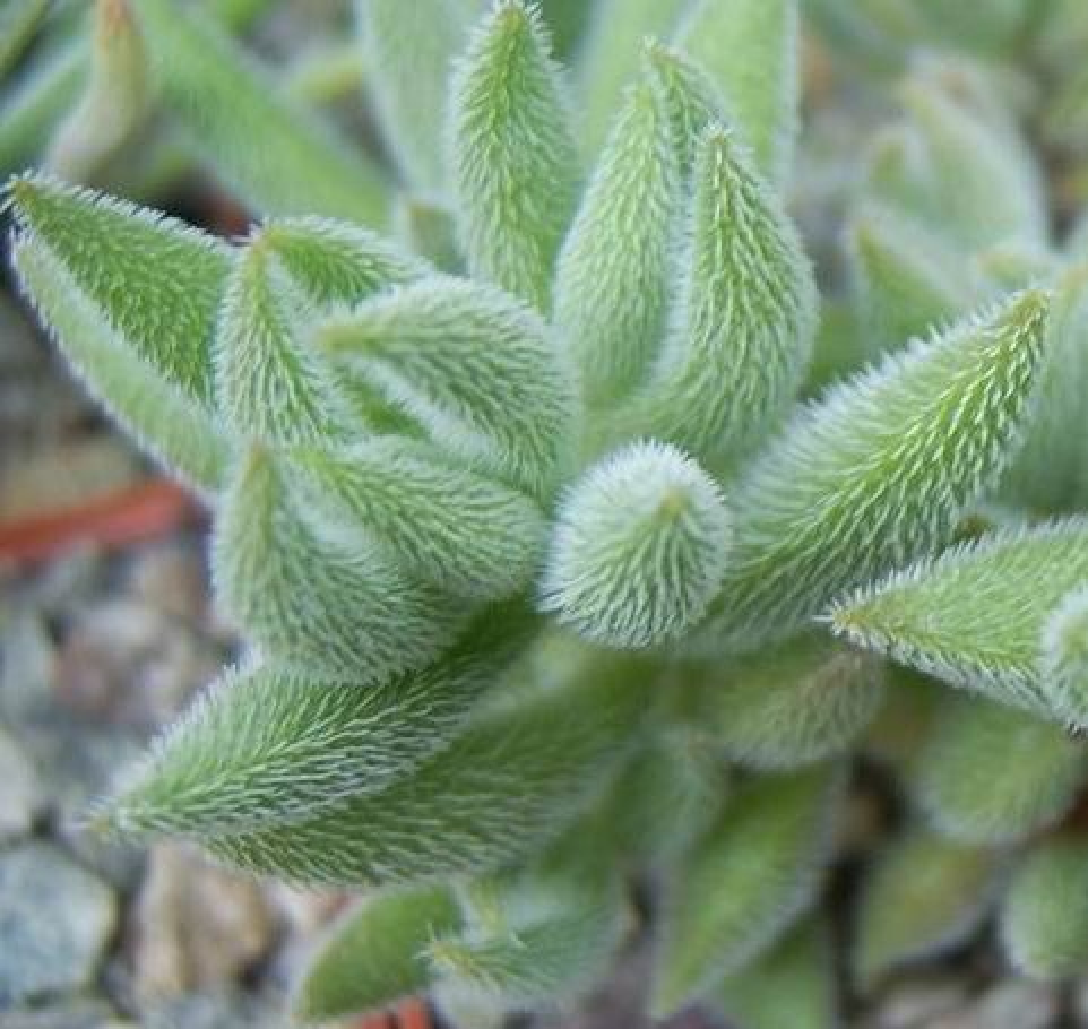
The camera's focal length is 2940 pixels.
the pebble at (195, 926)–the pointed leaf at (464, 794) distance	3cm
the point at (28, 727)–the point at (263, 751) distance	4cm
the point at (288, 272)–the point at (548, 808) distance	3cm
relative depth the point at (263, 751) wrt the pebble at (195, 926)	-3cm
